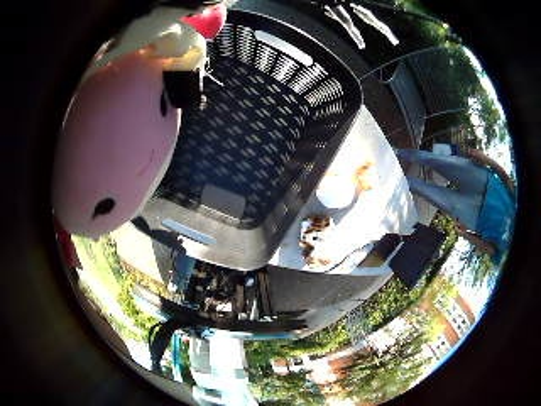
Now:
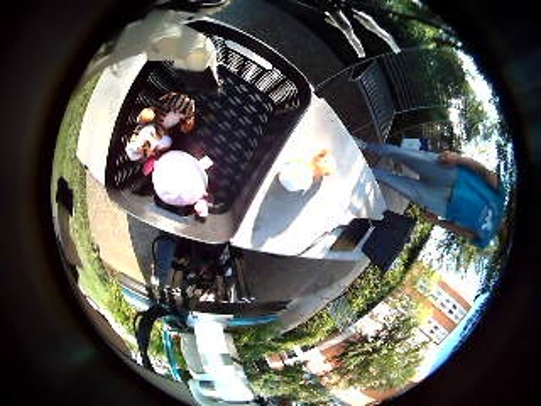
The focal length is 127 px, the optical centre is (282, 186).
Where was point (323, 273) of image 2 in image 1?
[345, 285]
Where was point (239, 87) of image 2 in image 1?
[271, 86]
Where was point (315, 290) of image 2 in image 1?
[334, 301]
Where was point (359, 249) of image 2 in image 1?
[386, 264]
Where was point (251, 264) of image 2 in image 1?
[273, 276]
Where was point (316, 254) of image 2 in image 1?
[345, 270]
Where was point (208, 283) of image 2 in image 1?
[228, 294]
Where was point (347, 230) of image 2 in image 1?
[378, 246]
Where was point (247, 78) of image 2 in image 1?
[280, 77]
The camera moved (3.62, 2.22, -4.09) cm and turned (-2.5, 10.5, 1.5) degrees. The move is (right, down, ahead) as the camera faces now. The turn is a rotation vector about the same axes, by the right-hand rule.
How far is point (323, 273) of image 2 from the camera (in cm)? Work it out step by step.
Match in image 1: (345, 285)
Lens distortion: too large to triangulate
Depth by eye: about 184.3 cm
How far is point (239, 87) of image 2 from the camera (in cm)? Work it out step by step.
Match in image 1: (271, 86)
Lens distortion: too large to triangulate
Depth by eye: about 24.8 cm
